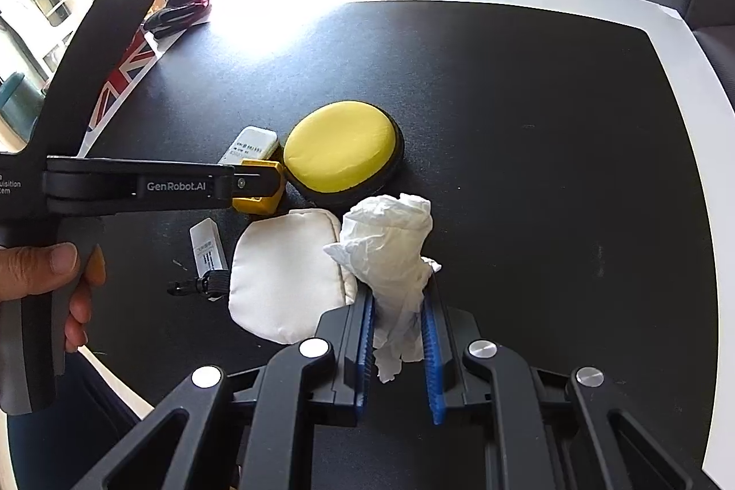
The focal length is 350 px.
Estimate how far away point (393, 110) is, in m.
0.260
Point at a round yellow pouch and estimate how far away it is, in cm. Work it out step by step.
Pixel: (344, 151)
Edges: (289, 180), (397, 125)
Size in the image = sqrt((397 - 289)**2 + (180 - 125)**2) = 121 px
Actual size ~ 7.5 cm
Depth = focal length * actual size / size in the image = 350 * 7.5 / 121 = 21.7 cm
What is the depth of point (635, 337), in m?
0.147
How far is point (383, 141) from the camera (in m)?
0.207
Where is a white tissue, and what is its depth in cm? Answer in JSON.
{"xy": [383, 234], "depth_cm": 10.2}
